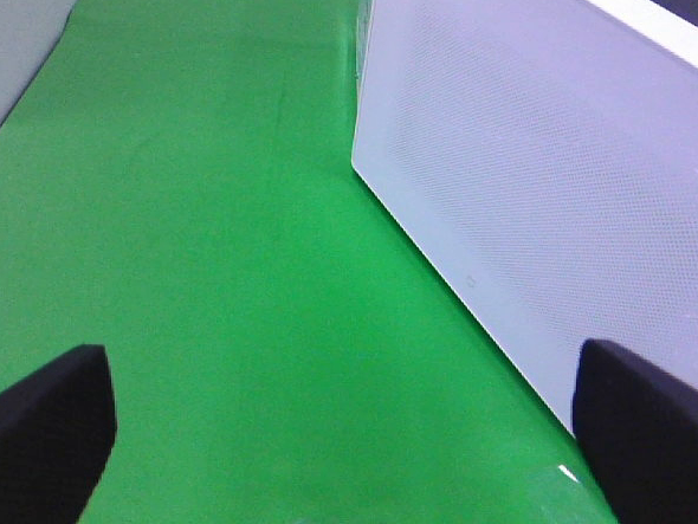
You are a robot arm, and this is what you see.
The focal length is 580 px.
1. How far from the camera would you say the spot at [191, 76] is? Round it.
64 cm.
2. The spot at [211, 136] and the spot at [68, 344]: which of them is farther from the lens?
The spot at [211, 136].
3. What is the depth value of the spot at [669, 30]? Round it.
26 cm.
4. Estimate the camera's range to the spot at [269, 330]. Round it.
43 cm.
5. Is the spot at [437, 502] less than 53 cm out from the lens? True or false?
True.
